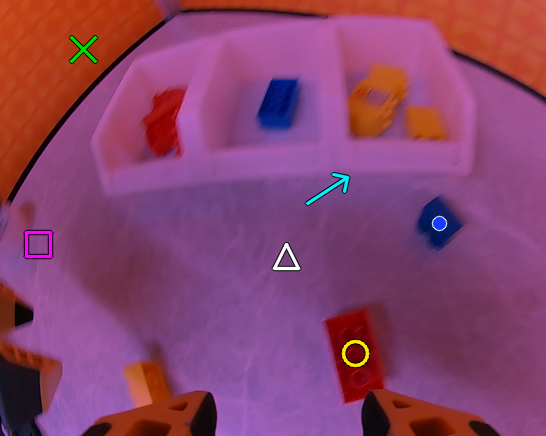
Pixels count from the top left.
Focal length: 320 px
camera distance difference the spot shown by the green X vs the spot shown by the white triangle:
201 mm.
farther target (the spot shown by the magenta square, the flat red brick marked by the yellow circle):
The spot shown by the magenta square.
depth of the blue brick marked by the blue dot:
220 mm.
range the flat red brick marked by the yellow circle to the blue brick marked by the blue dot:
118 mm.
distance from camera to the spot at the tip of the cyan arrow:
291 mm.
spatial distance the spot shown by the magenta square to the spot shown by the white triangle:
362 mm.
